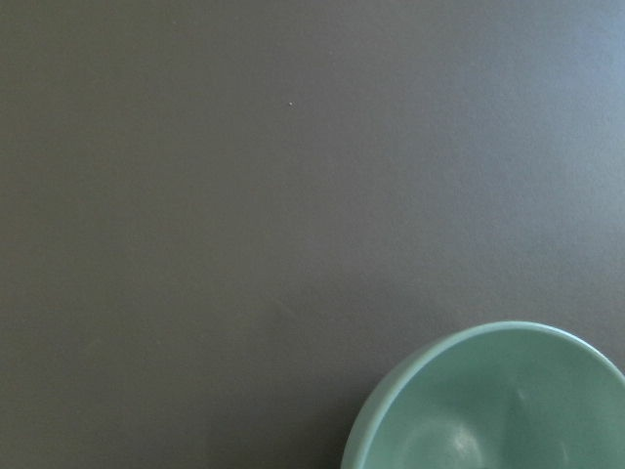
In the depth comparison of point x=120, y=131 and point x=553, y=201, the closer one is point x=120, y=131.
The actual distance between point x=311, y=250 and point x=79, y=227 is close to 3.6 in.
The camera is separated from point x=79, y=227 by 6.8 in.
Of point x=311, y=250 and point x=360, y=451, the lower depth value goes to point x=360, y=451.
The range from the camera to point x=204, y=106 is 7.6 in.
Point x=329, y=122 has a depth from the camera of 8.2 in.
